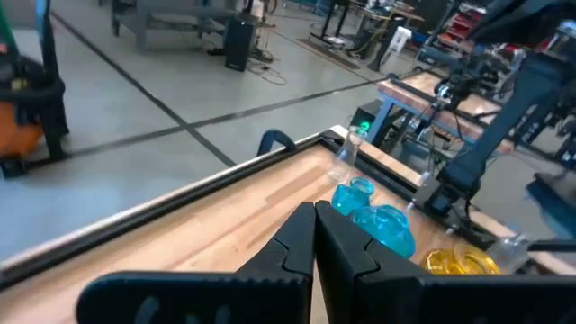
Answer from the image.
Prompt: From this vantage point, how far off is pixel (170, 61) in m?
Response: about 3.28 m

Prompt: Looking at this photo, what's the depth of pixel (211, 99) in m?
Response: about 2.85 m

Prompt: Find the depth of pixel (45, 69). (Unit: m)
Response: about 1.45 m

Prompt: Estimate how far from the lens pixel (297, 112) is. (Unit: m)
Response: about 3.22 m

